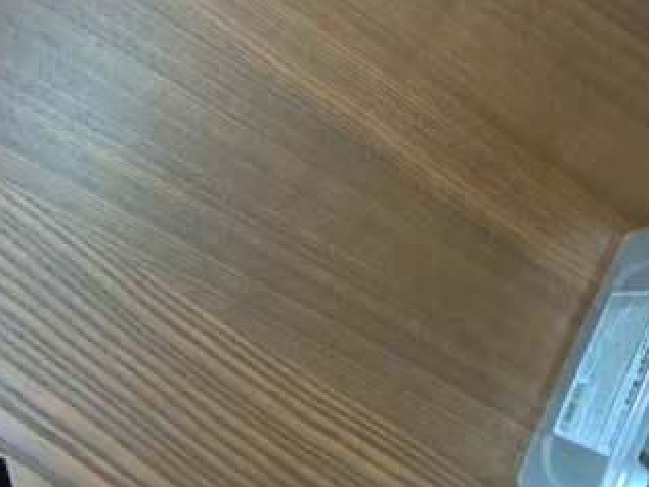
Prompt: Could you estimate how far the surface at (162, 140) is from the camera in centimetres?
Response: I'd say 34.1 centimeters.

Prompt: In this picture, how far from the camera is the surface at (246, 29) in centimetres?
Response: Looks like 34.9 centimeters.

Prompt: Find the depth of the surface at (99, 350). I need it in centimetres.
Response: Around 33.2 centimeters.

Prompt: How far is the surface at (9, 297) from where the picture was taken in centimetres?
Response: Depth: 32.8 centimeters.

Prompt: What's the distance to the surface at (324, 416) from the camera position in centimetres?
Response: I'd estimate 34.6 centimeters.

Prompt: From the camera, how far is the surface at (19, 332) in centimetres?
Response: Depth: 32.8 centimeters.

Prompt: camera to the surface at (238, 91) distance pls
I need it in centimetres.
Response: The camera is 34.7 centimeters from the surface at (238, 91).

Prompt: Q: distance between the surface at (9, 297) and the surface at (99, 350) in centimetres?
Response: It comes to 5.1 centimeters.

